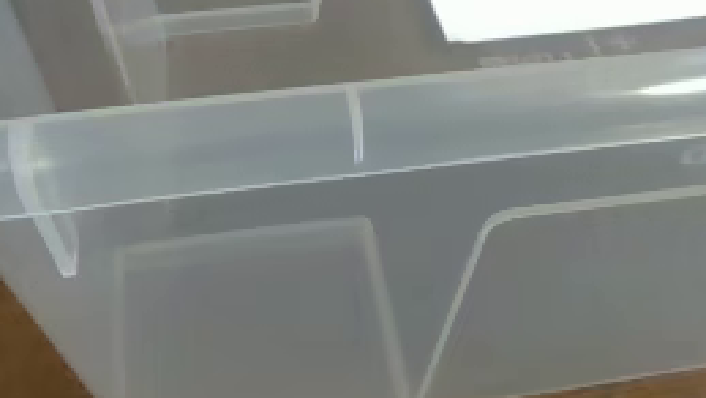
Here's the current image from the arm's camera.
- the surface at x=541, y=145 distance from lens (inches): 5.9
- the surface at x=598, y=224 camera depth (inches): 6.9
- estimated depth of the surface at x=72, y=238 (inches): 6.0
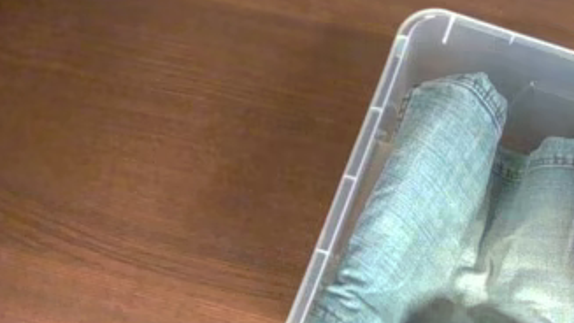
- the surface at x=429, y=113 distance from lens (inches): 14.6
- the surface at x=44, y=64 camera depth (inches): 22.2
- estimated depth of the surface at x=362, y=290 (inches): 13.6
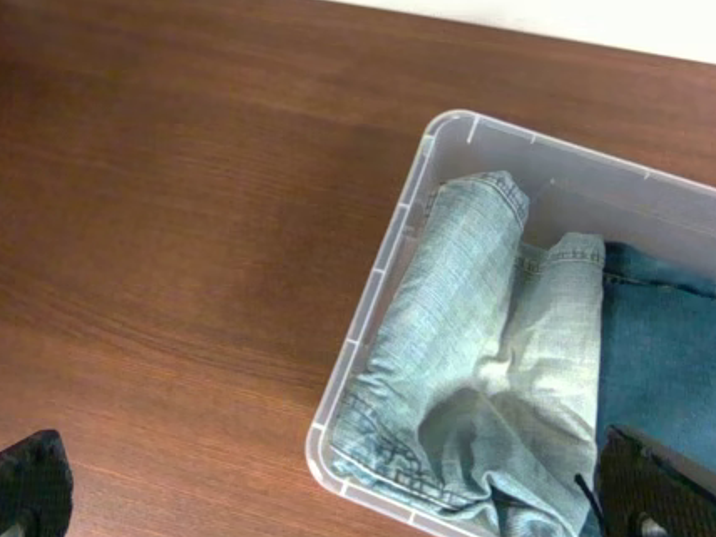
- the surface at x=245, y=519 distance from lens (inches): 17.3
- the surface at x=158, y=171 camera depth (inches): 21.2
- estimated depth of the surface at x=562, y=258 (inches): 16.5
